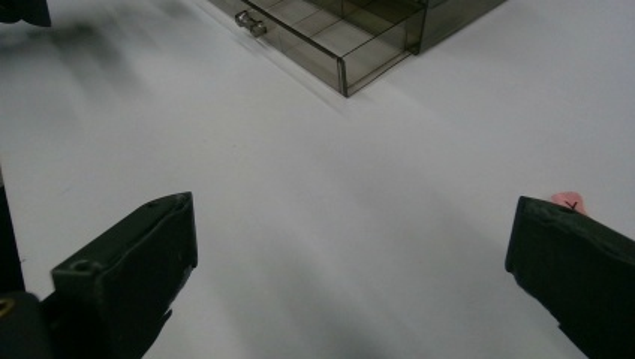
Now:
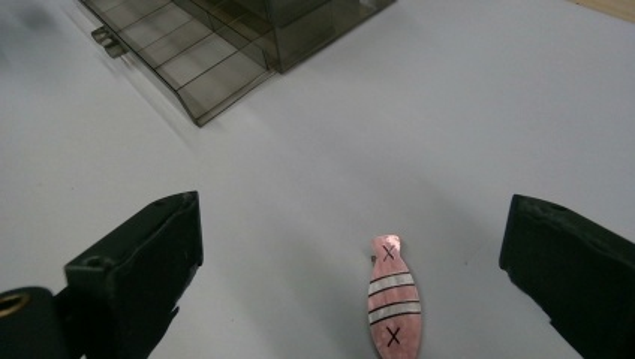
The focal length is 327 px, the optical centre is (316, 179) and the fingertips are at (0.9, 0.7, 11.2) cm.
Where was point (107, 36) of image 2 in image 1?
[248, 18]
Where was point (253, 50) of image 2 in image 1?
[395, 31]
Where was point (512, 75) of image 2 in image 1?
out of view
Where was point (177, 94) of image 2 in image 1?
[341, 61]
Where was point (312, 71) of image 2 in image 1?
[445, 54]
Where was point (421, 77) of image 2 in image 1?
[556, 61]
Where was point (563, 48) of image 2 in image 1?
out of view
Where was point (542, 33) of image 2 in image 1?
out of view
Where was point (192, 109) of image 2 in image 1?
[346, 79]
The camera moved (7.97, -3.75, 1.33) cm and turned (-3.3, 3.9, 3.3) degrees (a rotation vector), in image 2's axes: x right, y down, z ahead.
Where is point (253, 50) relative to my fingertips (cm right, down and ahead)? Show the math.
Match in image 1: (395, 31)
Lens distortion: small
Corrected for the turn = (395, 31) rotated by (3.3, -3.9, -3.3) degrees = (364, 6)
Parallax in x = 364 - 253 = 111 px
Pixels from centre = 364 - 316 = 48 px
Depth = (focal length * move right - pixels from centre * move ahead) / parallax = (327 * 7.97 - 48 * 1.33) / 111 = (2606.19 - 63.84) / 111 = 2542.35 / 111 = 22.9 cm
Right of the camera = (x - centre x) * depth / focal length = (253 - 316) * 22.9 / 327 = -4.4 cm
Down from the camera = (y - centre y) * depth / focal length = (50 - 179) * 22.9 / 327 = -9.0 cm
From the fingertips = (right, down, depth) - fingertips = (-4.4, -9.0, 22.9) - (0.9, 0.7, 11.2) = (-5.3, -9.7, 11.7) cm
Between the fingers? no
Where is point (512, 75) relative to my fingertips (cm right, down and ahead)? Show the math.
Match in image 1: out of view, so can't triangulate
Estimated depth ~ 22.2 cm
Right of the camera ~ 13.5 cm
Down from the camera ~ -7.1 cm
From the fingertips = (right, down, depth) - fingertips = (13.5, -7.1, 22.2) - (0.9, 0.7, 11.2) = (12.6, -7.8, 11.0) cm
Between the fingers? no
